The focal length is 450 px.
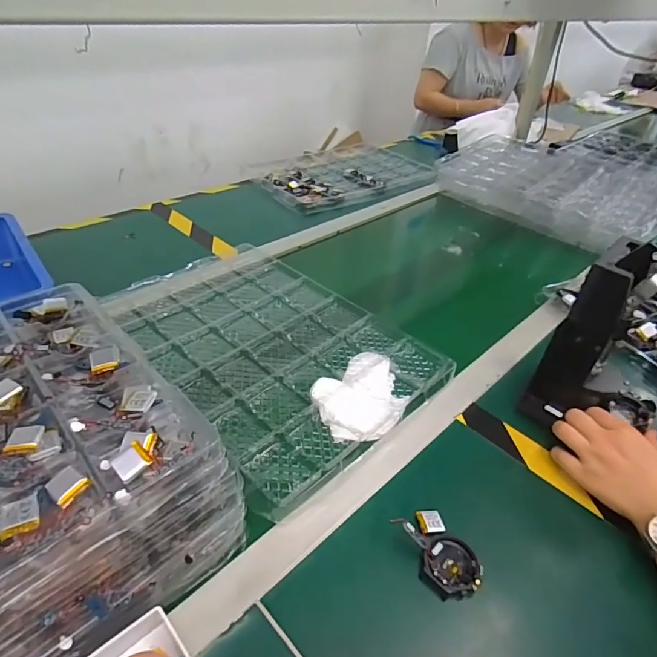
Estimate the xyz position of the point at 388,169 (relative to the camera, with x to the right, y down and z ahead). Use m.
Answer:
(0.162, -0.434, 1.222)

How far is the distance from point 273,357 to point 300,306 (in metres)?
0.117

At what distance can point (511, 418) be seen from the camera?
21.45 inches

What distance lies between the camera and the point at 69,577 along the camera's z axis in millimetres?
279

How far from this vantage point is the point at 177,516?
327 millimetres

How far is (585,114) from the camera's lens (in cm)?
209.2

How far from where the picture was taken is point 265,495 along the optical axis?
427 millimetres

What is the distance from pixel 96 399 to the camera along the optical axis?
36.5cm

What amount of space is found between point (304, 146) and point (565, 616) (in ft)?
7.798

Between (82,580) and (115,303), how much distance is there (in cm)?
44.7

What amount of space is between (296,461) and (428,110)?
1.813 metres

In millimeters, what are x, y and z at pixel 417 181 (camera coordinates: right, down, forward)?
(230, -379, 1156)

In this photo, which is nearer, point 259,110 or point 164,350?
point 164,350

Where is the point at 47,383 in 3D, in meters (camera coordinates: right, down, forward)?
(-0.232, 0.046, 0.370)

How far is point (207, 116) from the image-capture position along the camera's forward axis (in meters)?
1.995

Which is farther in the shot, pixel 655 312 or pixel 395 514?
pixel 655 312

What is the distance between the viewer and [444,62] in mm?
1742

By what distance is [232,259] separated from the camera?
30.76 inches

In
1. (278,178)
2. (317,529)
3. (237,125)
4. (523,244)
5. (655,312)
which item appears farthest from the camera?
(237,125)

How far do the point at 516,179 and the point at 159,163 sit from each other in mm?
1529

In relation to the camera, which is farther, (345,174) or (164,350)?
(345,174)

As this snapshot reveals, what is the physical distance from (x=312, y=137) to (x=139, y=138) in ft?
3.053

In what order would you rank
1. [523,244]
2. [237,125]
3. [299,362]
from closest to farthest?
1. [299,362]
2. [523,244]
3. [237,125]
